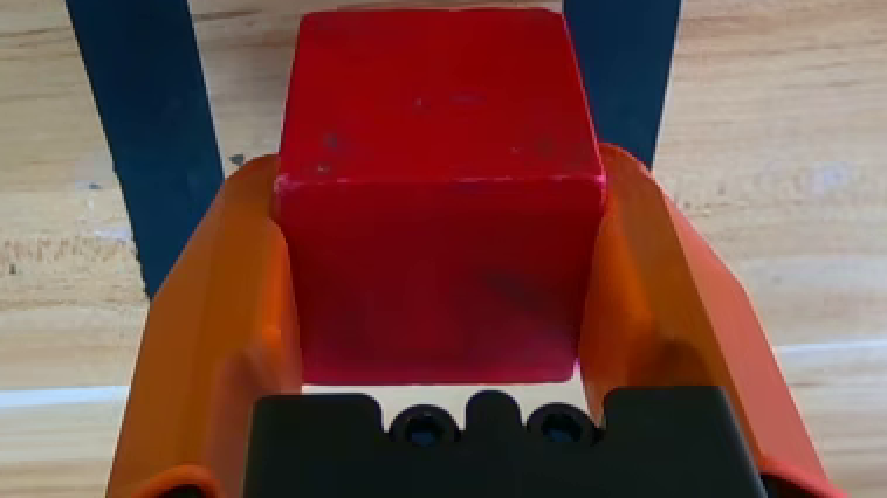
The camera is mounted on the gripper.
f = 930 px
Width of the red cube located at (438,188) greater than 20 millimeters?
Yes.
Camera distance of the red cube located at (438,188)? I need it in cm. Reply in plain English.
Along the camera's viewing axis, the red cube located at (438,188) is 11.1 centimeters out.
